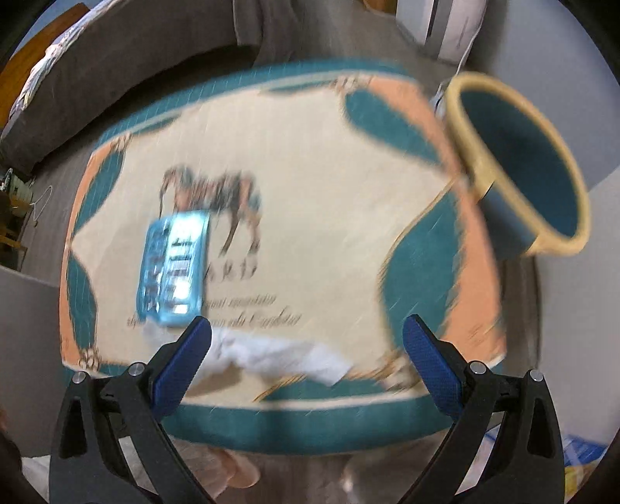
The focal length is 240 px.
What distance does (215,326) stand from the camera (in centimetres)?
17.2

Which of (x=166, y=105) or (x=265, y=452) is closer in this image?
(x=265, y=452)

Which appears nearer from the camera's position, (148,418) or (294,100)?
(148,418)

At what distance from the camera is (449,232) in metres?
0.17

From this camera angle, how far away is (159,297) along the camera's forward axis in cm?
17.2

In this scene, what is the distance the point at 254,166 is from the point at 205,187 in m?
0.05

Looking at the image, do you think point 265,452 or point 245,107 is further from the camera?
point 245,107

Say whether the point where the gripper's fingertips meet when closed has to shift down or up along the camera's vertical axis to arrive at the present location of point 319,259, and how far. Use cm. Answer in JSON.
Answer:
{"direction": "up", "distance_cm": 3.2}

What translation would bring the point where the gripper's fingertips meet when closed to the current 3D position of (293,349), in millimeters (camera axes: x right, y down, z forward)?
(-10, 30, 28)

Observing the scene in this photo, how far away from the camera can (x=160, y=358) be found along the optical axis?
0.230 feet

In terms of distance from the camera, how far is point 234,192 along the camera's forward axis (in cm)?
20.6

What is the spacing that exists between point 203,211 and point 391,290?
17.4cm

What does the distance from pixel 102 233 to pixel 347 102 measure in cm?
32.6

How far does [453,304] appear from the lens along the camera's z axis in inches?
5.98

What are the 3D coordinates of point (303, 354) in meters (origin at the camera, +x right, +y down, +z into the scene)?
(-0.002, 0.070, 0.155)

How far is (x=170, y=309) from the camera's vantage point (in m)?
0.17

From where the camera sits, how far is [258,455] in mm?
136

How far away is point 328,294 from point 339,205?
0.235 feet

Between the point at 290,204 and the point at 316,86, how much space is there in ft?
0.52

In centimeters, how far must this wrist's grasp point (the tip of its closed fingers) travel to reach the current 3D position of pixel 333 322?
3.9

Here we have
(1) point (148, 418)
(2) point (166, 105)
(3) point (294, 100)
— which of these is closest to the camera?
(1) point (148, 418)

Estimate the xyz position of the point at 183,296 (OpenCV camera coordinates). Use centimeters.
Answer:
(-10.0, 3.4, 17.3)

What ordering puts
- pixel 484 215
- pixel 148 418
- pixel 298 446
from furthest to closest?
pixel 484 215 > pixel 298 446 > pixel 148 418

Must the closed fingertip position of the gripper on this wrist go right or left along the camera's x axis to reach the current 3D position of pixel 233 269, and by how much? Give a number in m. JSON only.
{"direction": "left", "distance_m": 0.060}

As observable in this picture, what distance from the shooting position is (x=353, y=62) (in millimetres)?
237

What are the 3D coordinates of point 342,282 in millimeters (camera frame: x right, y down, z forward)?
(26, 21, 170)

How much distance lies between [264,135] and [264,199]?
0.08 m
